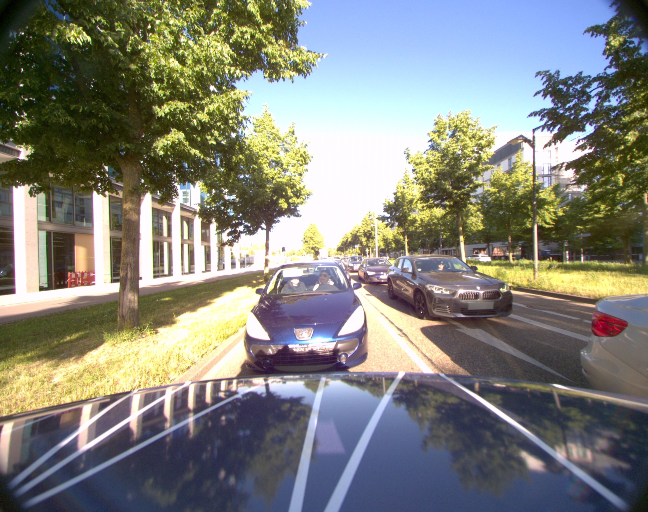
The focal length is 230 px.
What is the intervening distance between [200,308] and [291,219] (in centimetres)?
1063

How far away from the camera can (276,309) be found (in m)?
3.37

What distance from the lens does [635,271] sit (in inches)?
509

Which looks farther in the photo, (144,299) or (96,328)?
(144,299)

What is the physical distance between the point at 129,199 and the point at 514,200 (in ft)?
107

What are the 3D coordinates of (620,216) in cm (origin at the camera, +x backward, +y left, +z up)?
(-2313, -2998, 430)

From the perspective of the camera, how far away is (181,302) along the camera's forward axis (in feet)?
29.2

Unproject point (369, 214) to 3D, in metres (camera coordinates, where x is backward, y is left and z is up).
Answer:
(-44.37, -8.55, 8.59)

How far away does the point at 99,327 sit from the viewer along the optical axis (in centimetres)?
581

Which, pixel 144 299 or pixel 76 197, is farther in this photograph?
pixel 144 299

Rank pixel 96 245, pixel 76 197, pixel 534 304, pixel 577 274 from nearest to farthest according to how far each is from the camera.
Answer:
1. pixel 76 197
2. pixel 534 304
3. pixel 577 274
4. pixel 96 245

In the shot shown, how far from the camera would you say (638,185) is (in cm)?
1363

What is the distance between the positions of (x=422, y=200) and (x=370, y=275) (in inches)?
289

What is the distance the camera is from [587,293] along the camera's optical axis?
7025 millimetres

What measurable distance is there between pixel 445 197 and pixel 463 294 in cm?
1255

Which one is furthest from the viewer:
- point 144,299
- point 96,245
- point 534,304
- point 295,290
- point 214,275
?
point 214,275

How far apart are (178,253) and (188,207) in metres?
5.22

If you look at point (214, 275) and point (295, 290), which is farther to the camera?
point (214, 275)

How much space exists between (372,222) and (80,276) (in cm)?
3793

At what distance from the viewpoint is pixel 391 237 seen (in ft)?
235

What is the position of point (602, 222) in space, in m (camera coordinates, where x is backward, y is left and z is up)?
(-22.99, -28.03, 3.68)

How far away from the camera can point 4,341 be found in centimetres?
500

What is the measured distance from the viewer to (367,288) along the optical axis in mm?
11689
